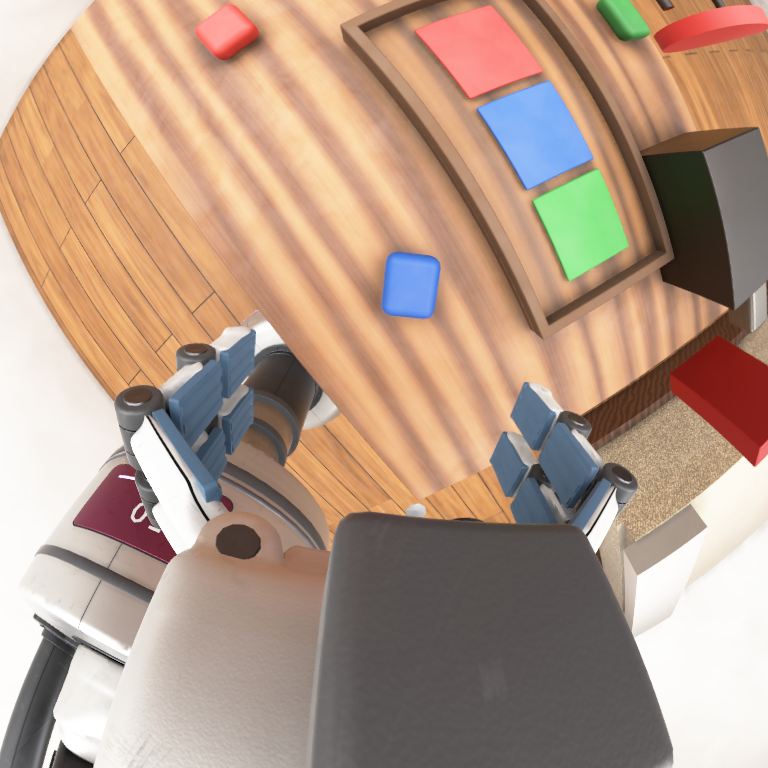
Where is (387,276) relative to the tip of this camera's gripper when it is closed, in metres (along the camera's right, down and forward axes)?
(0.003, -0.104, 0.137)

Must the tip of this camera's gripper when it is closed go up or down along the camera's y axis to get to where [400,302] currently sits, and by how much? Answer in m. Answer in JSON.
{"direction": "up", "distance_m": 0.081}

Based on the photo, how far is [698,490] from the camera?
76.2 cm

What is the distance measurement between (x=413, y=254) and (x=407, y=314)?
55mm

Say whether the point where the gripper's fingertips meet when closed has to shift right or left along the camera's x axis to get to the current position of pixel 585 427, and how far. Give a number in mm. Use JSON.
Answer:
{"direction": "right", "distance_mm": 78}

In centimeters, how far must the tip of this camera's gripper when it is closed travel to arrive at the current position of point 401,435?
25.4

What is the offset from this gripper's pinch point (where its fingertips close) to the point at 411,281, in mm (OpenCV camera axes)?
(24, -99, 136)

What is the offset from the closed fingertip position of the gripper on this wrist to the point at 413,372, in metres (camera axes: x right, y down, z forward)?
(0.031, -0.021, 0.210)

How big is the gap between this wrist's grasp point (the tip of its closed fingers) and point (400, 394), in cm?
22.3

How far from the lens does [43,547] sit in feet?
0.532

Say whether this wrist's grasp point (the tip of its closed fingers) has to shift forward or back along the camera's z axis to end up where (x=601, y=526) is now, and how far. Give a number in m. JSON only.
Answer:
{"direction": "back", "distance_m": 0.078}

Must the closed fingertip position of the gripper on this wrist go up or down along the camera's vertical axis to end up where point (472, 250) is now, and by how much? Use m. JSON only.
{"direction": "up", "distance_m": 0.138}

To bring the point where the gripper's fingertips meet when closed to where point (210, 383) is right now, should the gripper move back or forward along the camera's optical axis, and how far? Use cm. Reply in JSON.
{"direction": "back", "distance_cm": 5.3}

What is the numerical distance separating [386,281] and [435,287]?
44 millimetres

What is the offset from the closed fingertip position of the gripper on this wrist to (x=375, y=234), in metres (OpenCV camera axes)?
(-0.008, -0.149, 0.144)

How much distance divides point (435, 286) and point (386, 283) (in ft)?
0.145

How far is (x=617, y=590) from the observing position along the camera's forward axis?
136.9 cm

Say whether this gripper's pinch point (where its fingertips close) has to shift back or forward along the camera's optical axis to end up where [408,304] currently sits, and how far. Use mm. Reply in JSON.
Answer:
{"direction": "forward", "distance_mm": 146}

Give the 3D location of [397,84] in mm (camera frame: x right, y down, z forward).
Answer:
(11, -247, 199)

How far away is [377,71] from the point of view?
201mm
